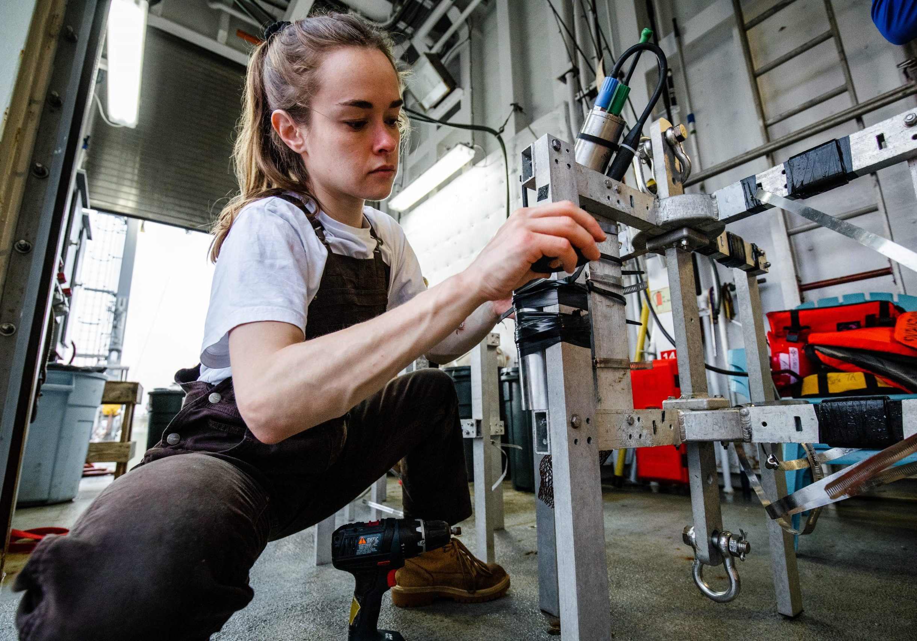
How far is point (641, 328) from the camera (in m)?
2.633
